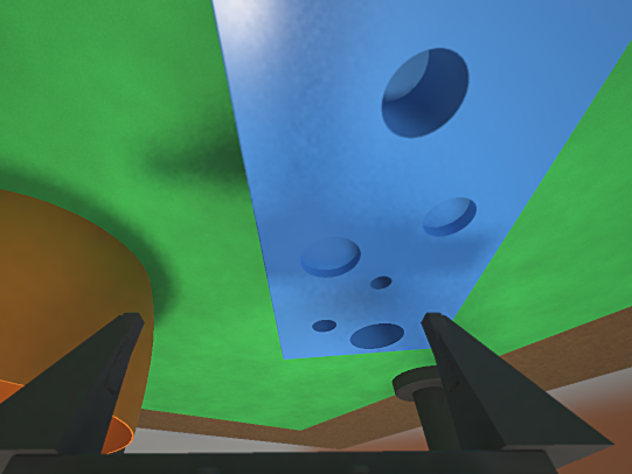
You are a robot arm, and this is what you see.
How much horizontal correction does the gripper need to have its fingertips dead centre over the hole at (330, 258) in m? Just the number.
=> 0.022
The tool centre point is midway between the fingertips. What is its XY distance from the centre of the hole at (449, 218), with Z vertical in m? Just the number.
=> 0.070
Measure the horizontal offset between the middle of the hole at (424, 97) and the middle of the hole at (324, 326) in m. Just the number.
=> 0.125
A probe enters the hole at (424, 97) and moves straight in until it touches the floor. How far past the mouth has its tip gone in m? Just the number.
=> 0.029
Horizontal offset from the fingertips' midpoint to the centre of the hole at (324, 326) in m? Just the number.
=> 0.058
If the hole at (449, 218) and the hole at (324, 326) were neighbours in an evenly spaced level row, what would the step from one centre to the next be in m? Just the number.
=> 0.090
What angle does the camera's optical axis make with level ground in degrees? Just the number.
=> 46
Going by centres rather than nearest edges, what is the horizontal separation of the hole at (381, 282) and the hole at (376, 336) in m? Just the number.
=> 0.056
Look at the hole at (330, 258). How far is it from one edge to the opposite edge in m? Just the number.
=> 0.026
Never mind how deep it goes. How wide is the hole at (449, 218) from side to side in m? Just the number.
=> 0.020
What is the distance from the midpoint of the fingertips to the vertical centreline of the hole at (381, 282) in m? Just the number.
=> 0.050
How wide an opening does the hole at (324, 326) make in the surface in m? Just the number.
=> 0.014
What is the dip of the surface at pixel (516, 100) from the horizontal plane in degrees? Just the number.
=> 0
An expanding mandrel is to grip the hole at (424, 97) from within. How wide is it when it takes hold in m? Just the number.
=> 0.023
